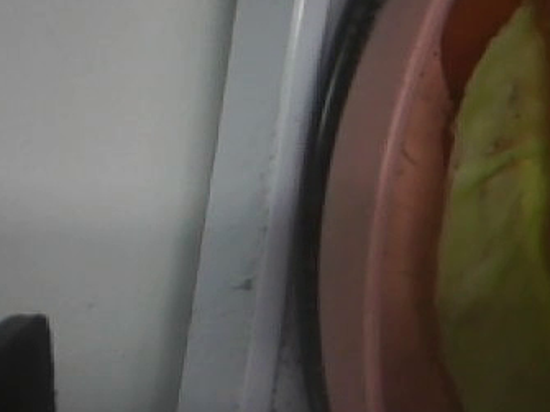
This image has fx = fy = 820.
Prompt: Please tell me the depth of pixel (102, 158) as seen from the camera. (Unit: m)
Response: Depth: 0.199m.

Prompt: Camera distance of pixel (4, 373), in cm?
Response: About 10.4cm.

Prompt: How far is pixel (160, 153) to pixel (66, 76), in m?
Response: It's about 0.029m.

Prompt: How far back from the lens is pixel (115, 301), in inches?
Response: Around 8.1in.

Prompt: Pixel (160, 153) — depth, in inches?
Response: Estimated at 8.1in.

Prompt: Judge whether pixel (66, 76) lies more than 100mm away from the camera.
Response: Yes.

